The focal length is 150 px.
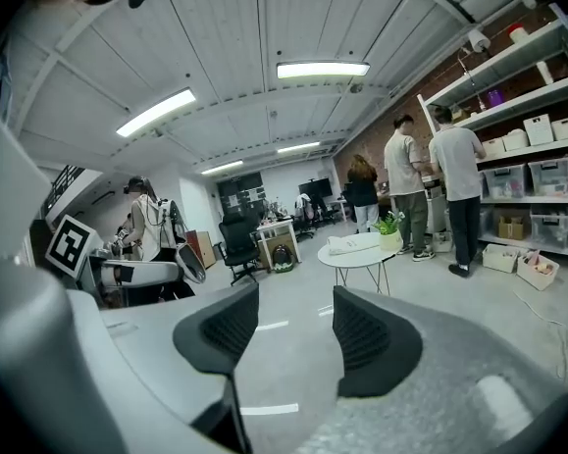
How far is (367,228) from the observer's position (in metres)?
2.136

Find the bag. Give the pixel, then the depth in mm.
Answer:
(353, 244), 817 mm

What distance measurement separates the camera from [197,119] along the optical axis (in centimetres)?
179.7

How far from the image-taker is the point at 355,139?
3543 millimetres

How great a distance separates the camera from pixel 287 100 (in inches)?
73.13

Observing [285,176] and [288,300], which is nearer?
[288,300]

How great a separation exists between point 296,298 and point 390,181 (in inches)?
66.60

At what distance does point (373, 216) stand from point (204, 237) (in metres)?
3.759

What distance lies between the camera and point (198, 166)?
3.704 meters

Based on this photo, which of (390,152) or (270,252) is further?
(270,252)

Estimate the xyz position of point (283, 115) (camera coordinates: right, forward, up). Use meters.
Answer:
(-0.051, 2.536, 2.254)

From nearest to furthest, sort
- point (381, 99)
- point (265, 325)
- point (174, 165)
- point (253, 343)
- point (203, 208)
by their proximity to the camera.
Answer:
point (253, 343), point (265, 325), point (381, 99), point (174, 165), point (203, 208)

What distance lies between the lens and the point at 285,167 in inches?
178.71

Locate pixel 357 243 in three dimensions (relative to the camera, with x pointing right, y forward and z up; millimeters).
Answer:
(430, 811, -103)

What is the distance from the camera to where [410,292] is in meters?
0.983

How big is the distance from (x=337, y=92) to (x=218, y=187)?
435.3 cm

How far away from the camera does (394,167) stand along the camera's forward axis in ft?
4.206

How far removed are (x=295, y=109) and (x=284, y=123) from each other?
0.496m
